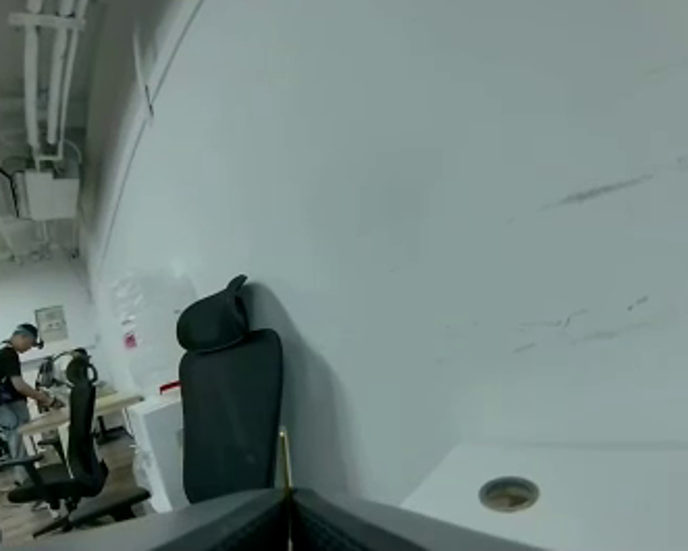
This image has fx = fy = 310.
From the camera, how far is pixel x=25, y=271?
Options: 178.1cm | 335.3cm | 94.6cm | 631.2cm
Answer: 335.3cm
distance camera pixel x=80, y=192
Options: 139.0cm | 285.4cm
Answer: 285.4cm
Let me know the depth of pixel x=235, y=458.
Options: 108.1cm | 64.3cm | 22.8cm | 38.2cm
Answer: 64.3cm
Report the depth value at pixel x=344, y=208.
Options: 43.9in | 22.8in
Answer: 22.8in
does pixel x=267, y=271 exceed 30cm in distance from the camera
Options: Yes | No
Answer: Yes
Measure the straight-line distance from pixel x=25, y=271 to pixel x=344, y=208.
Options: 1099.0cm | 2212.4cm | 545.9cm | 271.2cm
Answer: 545.9cm
